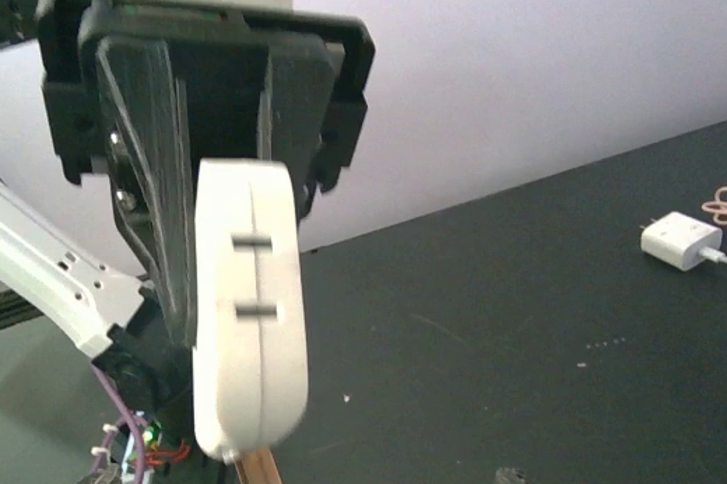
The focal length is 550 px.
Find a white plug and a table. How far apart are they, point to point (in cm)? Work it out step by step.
White plug: at (678, 241), depth ≈ 46.4 cm
Table: at (524, 335), depth ≈ 48.7 cm
Offset in the image plane ≈ 14.8 cm
Depth offset = 48.7 - 46.4 = 2.3 cm
Straight-line distance = √(offset in the image plane² + depth offset²) = √(14.8² + 2.3²) = 15.0 cm
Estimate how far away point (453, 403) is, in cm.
46.2
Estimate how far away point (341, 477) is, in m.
0.45
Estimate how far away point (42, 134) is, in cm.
68.8
